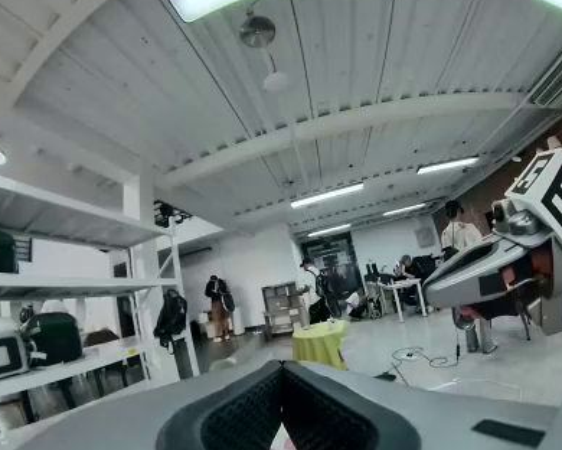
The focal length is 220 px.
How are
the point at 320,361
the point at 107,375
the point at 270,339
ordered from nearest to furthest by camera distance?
the point at 320,361, the point at 107,375, the point at 270,339

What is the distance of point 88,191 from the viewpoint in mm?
3752

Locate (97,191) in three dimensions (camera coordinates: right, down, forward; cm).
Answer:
(-385.4, -82.2, 380.3)

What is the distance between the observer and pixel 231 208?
4.157m

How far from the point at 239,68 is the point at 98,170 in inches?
64.63

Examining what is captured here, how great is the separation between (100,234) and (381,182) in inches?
178.76

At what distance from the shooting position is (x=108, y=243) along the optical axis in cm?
159.5

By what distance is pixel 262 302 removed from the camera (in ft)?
16.224

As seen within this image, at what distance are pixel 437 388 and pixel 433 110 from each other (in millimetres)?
2911

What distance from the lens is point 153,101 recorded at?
1624 mm

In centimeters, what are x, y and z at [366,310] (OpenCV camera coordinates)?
(214.7, 209.5, 491.0)

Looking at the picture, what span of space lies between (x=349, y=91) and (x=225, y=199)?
2.564 meters

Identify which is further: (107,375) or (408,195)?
(408,195)

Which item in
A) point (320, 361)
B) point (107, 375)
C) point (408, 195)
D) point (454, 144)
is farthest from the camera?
point (408, 195)

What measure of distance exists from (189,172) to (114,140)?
915 millimetres

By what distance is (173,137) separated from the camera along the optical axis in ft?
6.929

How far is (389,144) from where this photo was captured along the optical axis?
3.076 meters

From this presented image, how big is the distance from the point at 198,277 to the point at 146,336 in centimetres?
392.4

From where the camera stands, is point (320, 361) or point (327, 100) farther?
point (327, 100)

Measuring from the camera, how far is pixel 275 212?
4.533m

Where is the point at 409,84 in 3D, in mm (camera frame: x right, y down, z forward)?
(1366, -1547, 1974)

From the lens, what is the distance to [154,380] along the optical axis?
1505 millimetres

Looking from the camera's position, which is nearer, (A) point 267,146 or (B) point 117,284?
(B) point 117,284
